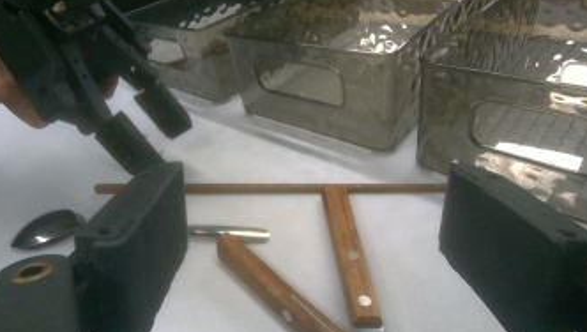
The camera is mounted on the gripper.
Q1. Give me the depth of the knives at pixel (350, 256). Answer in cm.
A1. Roughly 19.4 centimetres from the viewpoint.

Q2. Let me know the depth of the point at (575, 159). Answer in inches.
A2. It's about 9.5 inches away.

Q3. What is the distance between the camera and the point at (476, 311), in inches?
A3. About 7.1 inches.

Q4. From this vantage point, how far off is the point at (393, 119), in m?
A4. Maybe 0.266 metres.

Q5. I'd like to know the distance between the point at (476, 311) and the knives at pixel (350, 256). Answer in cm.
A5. Roughly 6.1 centimetres.

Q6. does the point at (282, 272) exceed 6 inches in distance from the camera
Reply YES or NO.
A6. YES.

